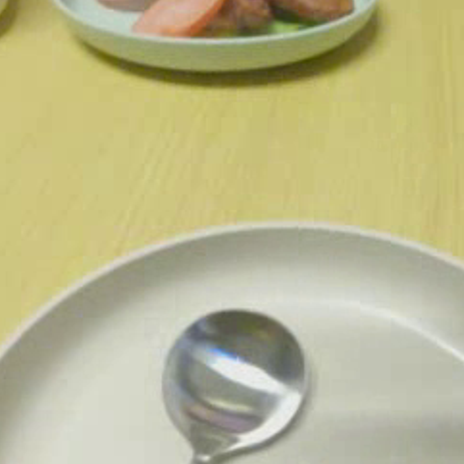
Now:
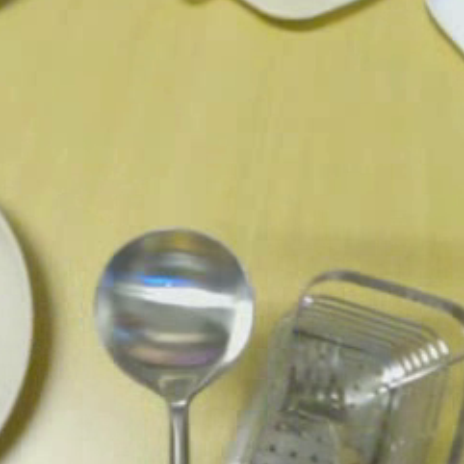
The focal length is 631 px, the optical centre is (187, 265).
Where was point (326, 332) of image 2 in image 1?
out of view
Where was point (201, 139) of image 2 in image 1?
out of view
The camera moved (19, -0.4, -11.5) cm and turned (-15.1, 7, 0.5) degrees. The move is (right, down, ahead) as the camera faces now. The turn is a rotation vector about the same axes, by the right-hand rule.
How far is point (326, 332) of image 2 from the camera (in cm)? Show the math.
In image 1: out of view, so can't triangulate
Depth ≈ 30.7 cm
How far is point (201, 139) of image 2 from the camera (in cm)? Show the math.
In image 1: out of view, so can't triangulate
Depth ≈ 37.2 cm
